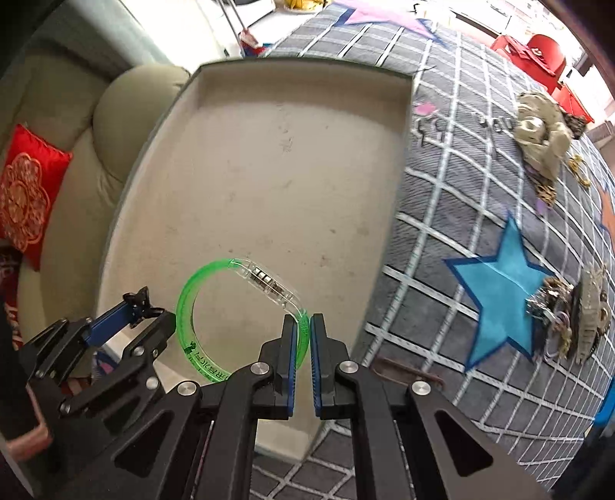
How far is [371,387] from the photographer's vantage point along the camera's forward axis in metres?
0.063

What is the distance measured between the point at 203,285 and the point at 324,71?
7.99 inches

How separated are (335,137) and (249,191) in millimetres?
78

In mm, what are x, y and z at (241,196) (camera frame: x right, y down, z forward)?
(-44, -49, 169)

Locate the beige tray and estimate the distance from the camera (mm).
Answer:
[215,89], 187 mm

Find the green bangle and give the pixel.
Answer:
(185, 308)

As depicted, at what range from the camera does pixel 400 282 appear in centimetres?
14.8

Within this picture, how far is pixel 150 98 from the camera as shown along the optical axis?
0.943ft

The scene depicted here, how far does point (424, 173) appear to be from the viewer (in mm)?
154

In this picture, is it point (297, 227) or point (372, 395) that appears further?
point (297, 227)

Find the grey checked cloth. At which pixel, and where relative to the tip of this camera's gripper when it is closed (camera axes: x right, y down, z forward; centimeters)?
(461, 154), offset (13.5, -12.8, 2.1)

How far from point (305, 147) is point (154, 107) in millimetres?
347

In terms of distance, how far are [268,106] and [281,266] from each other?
14.3 cm

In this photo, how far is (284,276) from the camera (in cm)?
15.7

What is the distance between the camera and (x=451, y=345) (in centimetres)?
13.7

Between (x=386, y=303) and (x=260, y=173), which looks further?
(x=260, y=173)

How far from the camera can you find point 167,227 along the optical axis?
0.577 ft

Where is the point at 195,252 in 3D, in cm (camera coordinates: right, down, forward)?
(-8.1, -0.8, 16.9)

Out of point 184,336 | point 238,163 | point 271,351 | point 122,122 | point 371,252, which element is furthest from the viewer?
point 122,122

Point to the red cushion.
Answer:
[27,192]

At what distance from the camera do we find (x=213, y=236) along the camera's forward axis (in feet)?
0.551
